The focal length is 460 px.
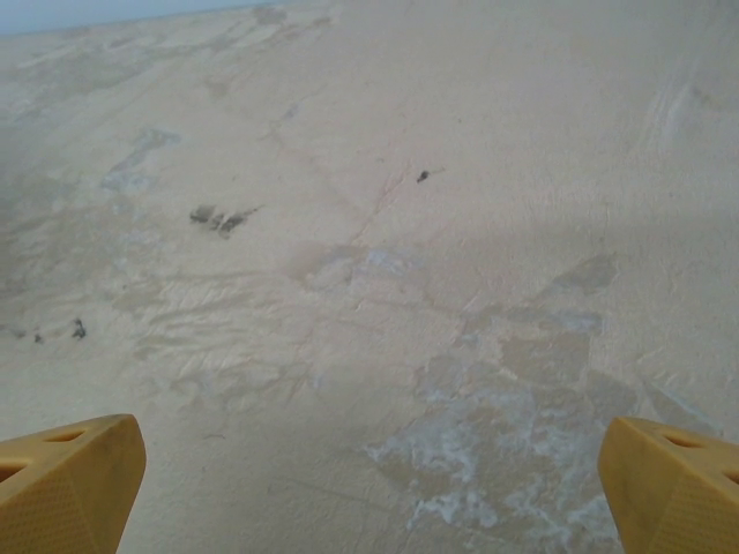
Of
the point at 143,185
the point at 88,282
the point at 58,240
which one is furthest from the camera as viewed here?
the point at 143,185

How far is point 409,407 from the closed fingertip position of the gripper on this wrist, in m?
0.054

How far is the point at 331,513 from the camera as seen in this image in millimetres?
128

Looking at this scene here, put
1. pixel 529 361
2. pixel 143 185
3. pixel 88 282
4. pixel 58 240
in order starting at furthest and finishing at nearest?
pixel 143 185 → pixel 58 240 → pixel 88 282 → pixel 529 361

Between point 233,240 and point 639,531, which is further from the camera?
point 233,240

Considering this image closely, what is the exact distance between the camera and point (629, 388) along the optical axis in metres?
0.141

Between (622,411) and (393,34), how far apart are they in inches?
11.39

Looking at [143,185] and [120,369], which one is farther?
[143,185]

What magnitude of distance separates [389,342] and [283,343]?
0.039 meters

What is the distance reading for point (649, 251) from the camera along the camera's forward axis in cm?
17.5

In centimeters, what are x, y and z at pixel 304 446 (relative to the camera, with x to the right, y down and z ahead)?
(-2.0, 5.4, 14.1)

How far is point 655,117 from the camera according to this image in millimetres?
228

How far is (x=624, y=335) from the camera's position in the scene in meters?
0.153

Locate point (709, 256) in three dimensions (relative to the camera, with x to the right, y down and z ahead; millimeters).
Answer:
(129, -7, 170)

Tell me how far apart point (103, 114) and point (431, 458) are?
29.8 centimetres

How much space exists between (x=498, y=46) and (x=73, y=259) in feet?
0.906

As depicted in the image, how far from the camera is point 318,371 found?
158 mm

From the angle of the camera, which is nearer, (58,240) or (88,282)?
(88,282)

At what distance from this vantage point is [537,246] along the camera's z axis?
0.182 metres

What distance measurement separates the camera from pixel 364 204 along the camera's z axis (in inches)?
8.26

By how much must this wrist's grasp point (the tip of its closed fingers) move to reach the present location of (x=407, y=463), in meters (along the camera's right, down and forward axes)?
(0.011, 0.022, 0.041)

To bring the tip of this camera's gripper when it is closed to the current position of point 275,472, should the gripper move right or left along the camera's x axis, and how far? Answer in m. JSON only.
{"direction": "left", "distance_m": 0.028}

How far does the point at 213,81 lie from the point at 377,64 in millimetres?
112

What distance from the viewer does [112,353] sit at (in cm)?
17.3

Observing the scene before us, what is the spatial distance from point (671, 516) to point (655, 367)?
8.4 centimetres

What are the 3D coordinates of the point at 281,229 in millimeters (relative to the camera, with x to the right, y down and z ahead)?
(-39, -20, 206)

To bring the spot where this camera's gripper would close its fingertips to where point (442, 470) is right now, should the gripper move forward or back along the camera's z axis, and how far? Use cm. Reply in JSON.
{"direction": "forward", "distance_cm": 3.8}
